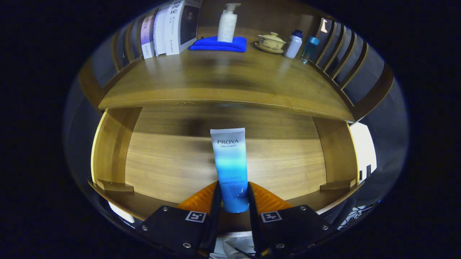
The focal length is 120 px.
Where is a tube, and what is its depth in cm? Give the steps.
Pixel: (230, 165)
Endpoints: (217, 171), (247, 169)
Size in pixels = sqrt((247 - 217)^2 + (171 - 169)^2) = 30 px
Actual size ≈ 3.2 cm
Distance from the camera = focal length * actual size / size in pixels = 120 * 3.2 / 30 = 12.8 cm
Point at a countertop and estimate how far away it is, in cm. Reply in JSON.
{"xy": [223, 79], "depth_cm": 14.9}
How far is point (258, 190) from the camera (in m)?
0.114
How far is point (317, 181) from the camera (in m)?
0.205
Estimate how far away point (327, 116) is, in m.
0.150
